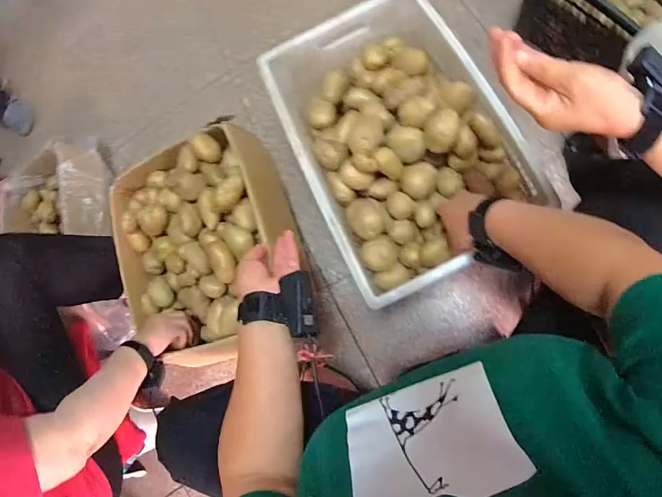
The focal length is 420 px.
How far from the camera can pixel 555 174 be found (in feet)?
2.60

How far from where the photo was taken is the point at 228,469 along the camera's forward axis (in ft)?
1.30

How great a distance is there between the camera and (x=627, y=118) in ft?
0.83

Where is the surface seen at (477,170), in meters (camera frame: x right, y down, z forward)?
(0.241, -0.125, 0.657)

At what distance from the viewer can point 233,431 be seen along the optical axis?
41.7 centimetres

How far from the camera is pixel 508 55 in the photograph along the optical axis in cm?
28.0

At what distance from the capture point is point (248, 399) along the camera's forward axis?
0.43 metres

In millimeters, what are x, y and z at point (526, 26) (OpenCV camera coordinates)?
(435, -490, 772)

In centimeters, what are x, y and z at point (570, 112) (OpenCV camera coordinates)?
(18.3, -10.0, 27.2)

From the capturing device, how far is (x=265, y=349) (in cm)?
45.1

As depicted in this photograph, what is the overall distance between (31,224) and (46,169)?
0.19 metres

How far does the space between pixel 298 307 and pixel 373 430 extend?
16.6 cm

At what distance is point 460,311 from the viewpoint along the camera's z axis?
81.5 cm

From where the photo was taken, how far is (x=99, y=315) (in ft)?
2.93
